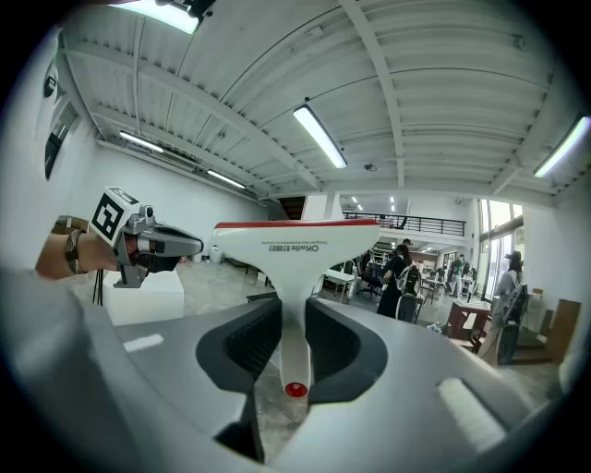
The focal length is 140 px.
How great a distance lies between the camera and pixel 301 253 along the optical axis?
11.1 cm

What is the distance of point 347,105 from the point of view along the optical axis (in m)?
1.254

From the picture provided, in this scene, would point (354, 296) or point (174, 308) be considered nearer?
point (174, 308)

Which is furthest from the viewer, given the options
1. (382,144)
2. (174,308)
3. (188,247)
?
(382,144)

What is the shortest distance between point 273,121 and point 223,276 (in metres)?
3.592

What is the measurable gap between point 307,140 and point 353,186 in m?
1.485

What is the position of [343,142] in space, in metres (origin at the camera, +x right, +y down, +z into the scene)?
(0.762, -1.385, 1.915)

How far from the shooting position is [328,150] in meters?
1.761

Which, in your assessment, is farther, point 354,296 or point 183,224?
point 183,224

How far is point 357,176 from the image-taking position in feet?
9.172

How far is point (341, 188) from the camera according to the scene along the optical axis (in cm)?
312.7

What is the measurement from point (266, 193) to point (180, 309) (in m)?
4.435

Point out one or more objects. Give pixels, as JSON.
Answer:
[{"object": "squeegee", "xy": [295, 248]}]

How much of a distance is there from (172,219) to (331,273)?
4850 mm

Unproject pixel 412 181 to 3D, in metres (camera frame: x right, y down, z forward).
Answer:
(2.274, -0.959, 2.145)

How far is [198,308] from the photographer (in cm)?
168.1

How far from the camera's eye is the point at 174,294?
3.178 feet

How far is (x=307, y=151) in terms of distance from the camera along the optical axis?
2351 mm
